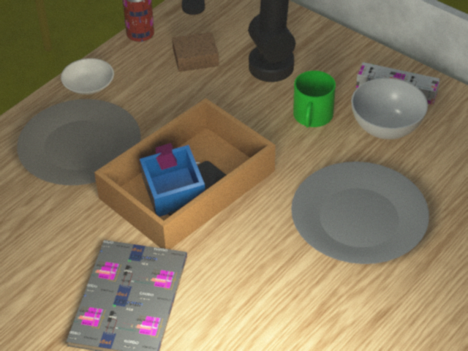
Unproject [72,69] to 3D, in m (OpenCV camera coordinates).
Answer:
(-0.362, -0.238, 2.315)

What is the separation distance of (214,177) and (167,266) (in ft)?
0.81

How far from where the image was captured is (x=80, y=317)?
184.8cm

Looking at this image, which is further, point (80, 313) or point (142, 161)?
point (142, 161)

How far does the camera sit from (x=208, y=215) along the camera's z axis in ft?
6.60

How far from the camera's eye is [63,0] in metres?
3.77

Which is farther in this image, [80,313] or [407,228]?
[407,228]

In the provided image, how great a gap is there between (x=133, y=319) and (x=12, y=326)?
0.22 m

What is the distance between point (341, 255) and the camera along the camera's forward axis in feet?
6.34

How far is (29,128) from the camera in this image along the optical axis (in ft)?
7.18

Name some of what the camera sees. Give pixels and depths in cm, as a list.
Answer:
- bin [172,181]: 206.7 cm
- plate [75,140]: 217.6 cm

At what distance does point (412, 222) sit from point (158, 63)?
0.71 m

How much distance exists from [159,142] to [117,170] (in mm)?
111

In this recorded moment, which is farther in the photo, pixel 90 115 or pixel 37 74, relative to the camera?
pixel 37 74

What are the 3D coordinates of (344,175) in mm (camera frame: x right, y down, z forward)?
(221, 1, 2081)

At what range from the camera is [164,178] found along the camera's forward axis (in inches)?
81.57

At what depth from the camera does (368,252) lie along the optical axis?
6.388 ft

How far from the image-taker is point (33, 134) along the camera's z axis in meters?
2.18
